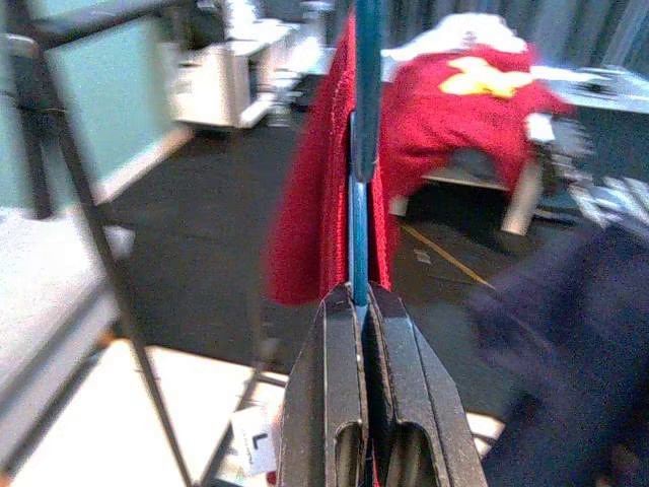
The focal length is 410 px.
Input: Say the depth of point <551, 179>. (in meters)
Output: It's 1.107 meters away.
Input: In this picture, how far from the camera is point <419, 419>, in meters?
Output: The camera is 0.065 meters from point <419, 419>.
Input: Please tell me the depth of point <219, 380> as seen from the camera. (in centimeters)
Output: Close to 98.1 centimeters.
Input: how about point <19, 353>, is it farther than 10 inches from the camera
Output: Yes.
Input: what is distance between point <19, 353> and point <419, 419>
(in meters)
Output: Looks like 0.832 meters.
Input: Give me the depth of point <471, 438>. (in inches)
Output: The camera is 2.5 inches from point <471, 438>.
